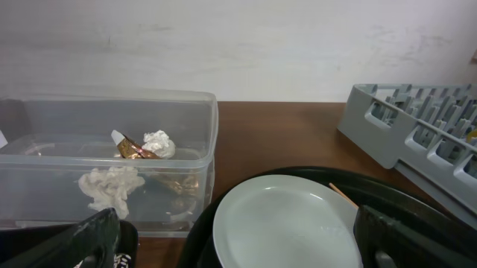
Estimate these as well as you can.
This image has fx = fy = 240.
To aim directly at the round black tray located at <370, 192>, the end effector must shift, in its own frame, down.
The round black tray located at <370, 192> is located 33.6 cm from the end effector's fingertips.
